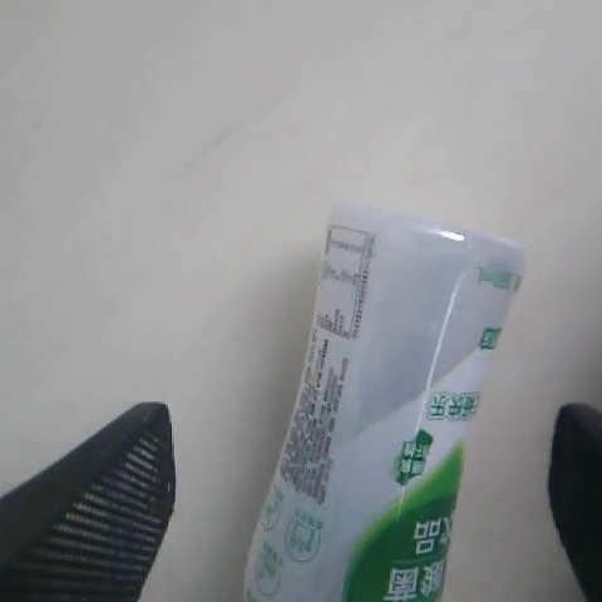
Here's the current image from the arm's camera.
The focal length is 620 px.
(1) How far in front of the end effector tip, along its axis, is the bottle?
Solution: Approx. 5.0 centimetres.
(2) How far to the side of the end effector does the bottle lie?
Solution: 0.7 centimetres to the right, approximately.
